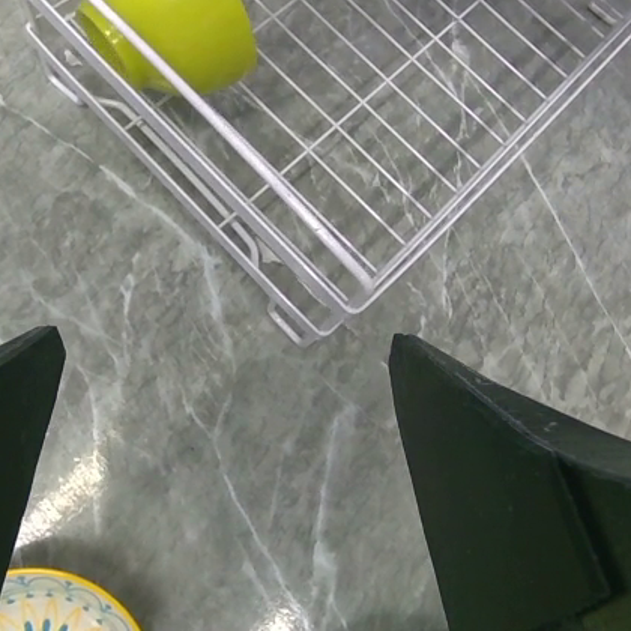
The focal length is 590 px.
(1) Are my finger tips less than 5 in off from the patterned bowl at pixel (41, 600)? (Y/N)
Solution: N
